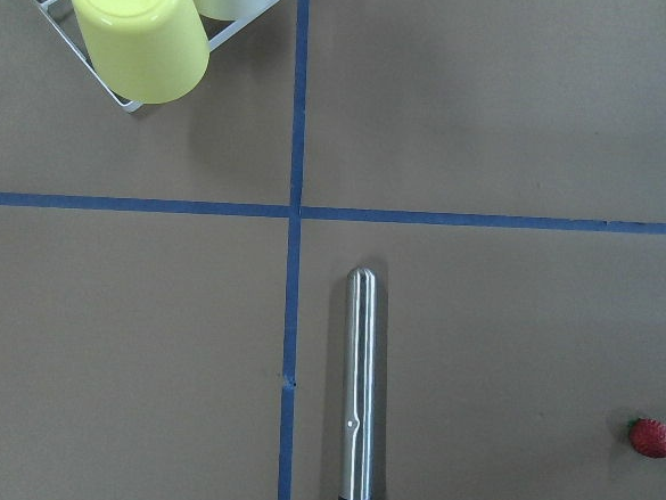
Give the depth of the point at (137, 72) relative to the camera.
Looks like 31.4 cm.

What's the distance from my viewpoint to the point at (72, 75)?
Its depth is about 42.2 cm.

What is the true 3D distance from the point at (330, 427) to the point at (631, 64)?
They're about 40.6 cm apart.

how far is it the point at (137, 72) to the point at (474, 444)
Best guess: 36.5 cm.

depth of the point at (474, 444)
I'd say 42.4 cm.

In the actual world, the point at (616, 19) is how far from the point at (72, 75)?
roughly 46.6 cm

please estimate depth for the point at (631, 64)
I'd say 46.4 cm.

